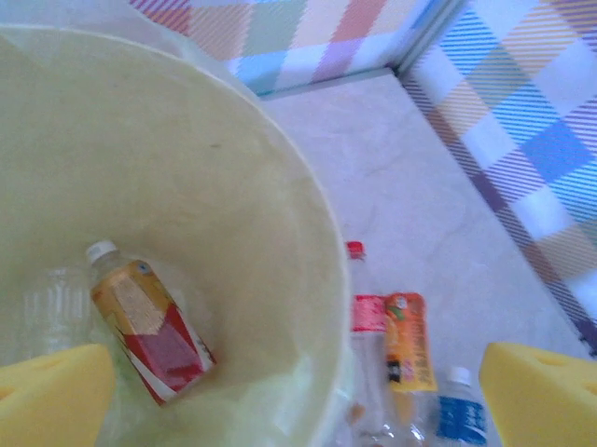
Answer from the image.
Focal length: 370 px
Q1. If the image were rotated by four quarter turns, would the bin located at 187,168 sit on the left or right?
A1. left

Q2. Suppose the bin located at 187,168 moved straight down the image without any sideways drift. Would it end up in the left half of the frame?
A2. yes

